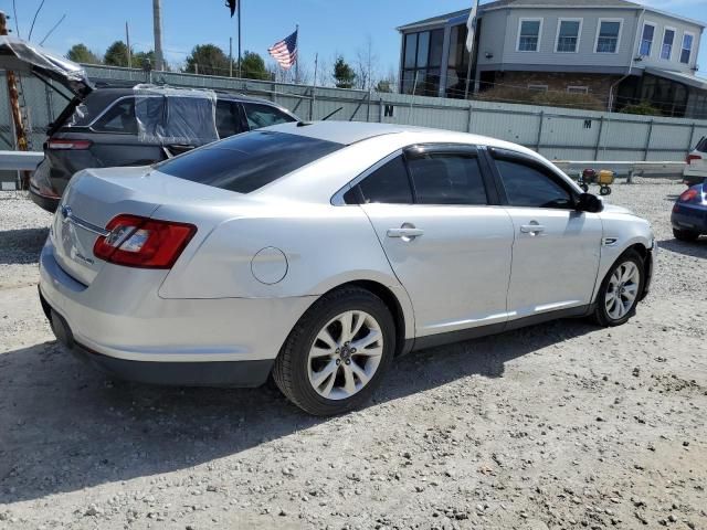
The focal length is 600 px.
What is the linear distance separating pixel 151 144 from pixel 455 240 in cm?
447

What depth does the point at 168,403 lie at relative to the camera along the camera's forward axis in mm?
3410

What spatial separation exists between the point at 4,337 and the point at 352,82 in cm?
4525

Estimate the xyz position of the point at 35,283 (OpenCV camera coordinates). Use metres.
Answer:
(-2.89, 0.17, 5.44)

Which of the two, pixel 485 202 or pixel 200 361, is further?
pixel 485 202

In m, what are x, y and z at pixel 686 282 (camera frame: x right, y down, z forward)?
(3.98, 0.20, 7.14)

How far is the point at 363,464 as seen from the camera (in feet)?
9.85

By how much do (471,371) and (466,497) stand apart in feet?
4.84

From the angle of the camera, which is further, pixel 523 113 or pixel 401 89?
pixel 401 89

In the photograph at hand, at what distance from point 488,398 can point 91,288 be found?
244 cm

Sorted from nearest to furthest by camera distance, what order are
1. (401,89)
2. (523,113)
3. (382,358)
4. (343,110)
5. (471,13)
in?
(382,358) < (343,110) < (523,113) < (471,13) < (401,89)

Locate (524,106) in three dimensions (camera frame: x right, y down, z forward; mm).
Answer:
(5834, -5419, 20438)

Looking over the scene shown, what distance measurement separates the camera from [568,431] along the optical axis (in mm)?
3473

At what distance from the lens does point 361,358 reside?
347 cm

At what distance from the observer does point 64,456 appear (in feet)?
9.40

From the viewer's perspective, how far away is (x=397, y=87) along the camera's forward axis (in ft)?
132

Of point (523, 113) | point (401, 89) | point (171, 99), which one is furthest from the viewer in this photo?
point (401, 89)

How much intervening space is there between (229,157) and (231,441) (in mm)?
1686

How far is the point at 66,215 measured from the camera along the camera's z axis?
322 cm

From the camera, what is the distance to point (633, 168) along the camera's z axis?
18.5 m

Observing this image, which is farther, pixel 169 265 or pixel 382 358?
pixel 382 358

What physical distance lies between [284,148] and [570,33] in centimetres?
3488

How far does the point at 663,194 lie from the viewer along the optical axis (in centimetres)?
1648
